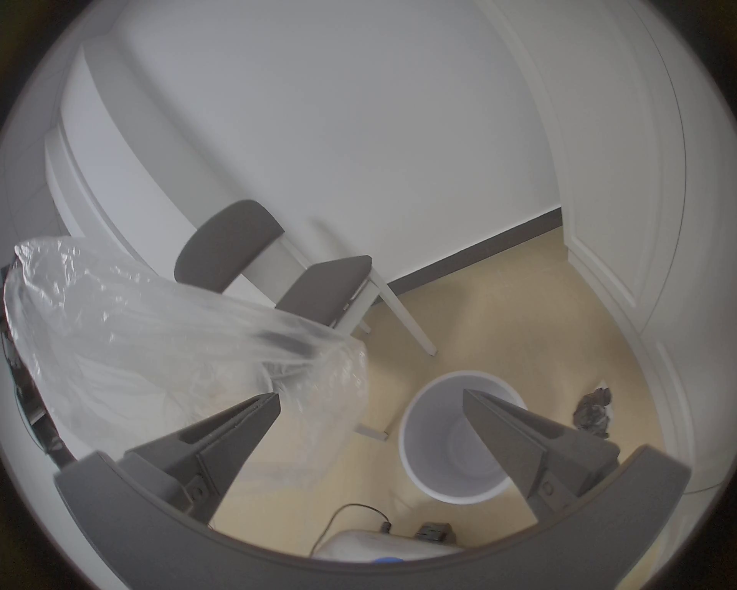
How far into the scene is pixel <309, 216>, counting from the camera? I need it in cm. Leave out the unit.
78.5
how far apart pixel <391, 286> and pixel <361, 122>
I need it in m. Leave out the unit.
0.715
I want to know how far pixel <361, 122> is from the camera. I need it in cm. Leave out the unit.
52.9
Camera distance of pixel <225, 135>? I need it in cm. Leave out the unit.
55.3
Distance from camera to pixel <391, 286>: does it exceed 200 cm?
No.
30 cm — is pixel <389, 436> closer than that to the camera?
No.
